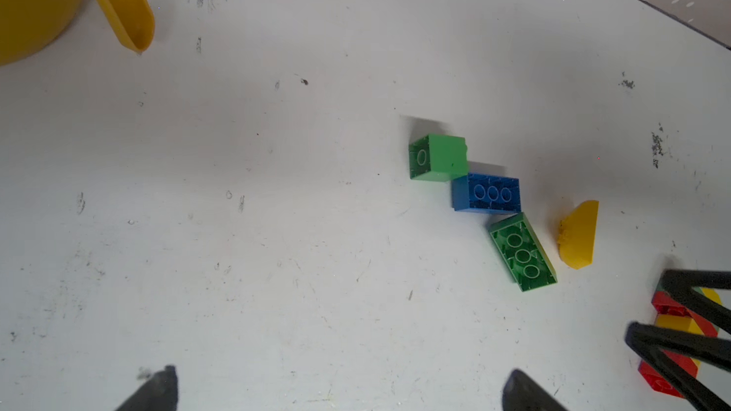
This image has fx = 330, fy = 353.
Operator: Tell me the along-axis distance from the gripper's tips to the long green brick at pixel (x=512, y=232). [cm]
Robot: Roughly 20.2 cm.
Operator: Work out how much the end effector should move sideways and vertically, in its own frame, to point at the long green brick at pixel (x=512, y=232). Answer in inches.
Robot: 6.5 in to the right, 3.1 in down.
